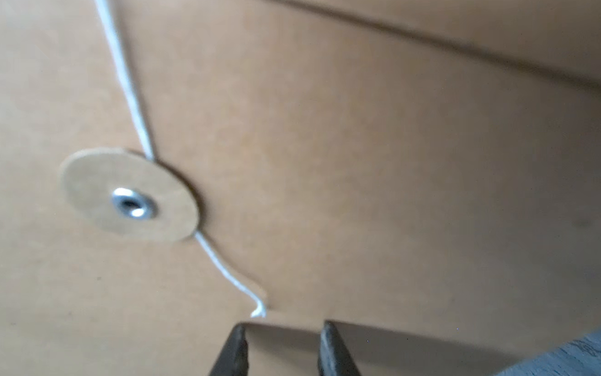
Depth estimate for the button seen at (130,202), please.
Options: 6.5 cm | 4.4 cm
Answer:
6.5 cm
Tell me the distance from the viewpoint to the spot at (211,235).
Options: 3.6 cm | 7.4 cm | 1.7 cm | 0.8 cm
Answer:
7.4 cm
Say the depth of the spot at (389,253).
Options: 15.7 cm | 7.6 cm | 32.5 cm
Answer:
7.6 cm
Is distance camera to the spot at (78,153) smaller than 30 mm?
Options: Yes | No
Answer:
No
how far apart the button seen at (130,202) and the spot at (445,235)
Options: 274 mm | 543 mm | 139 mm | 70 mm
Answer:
70 mm
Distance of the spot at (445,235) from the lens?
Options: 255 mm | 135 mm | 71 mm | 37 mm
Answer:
71 mm
